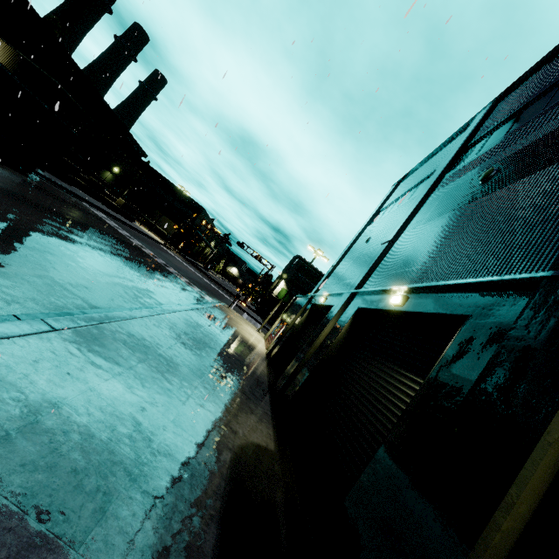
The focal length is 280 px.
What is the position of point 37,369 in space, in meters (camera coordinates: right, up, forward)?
(-3.25, -1.20, 3.75)

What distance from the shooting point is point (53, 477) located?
269cm

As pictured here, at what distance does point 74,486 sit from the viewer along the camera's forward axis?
2.75 meters

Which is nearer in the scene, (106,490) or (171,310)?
(106,490)

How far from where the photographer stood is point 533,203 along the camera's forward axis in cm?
495

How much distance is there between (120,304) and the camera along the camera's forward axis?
8.91 metres

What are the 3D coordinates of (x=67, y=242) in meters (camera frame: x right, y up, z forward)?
(-8.24, 1.44, 10.87)

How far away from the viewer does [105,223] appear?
22.9 metres

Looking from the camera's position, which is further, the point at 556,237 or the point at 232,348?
the point at 232,348

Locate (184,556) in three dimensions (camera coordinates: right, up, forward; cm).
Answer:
(-98, -286, 289)

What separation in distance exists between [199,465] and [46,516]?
2221mm

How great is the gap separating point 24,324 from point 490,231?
331 inches

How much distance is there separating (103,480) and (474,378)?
14.8 ft

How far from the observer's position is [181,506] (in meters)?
3.40

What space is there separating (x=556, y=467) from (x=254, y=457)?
482 centimetres

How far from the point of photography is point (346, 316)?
9781mm

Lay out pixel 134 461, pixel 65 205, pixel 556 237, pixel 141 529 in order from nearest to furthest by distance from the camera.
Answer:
pixel 141 529, pixel 134 461, pixel 556 237, pixel 65 205

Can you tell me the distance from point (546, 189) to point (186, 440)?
7514mm

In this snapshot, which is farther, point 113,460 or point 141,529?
point 113,460

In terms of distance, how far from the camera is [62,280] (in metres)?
7.45

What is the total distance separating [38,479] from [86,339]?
3.05 m

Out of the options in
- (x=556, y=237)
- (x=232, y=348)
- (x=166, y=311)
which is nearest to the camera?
(x=556, y=237)

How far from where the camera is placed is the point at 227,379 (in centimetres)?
870
